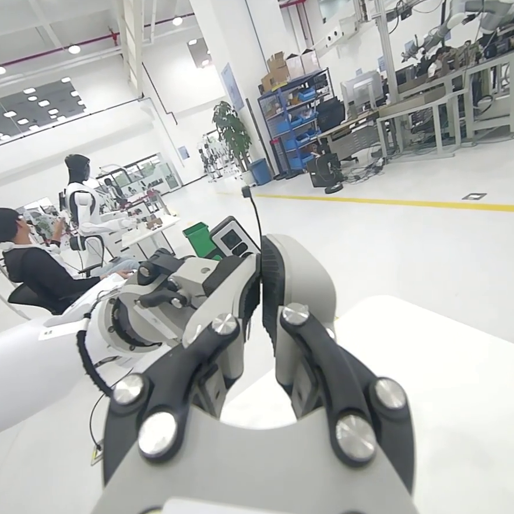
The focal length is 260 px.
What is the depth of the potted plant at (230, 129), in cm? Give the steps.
Physical span ≈ 127.1 cm
Edges: (216, 105), (249, 161)
Span in the image = √((249 − 216)² + (161 − 105)²) = 65 px
Distance from the camera = focal length × physical span ÷ span in the image = 260 × 127.1 ÷ 65 = 508.4 cm
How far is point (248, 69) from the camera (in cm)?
462.1
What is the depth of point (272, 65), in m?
4.50
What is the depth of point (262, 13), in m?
4.37
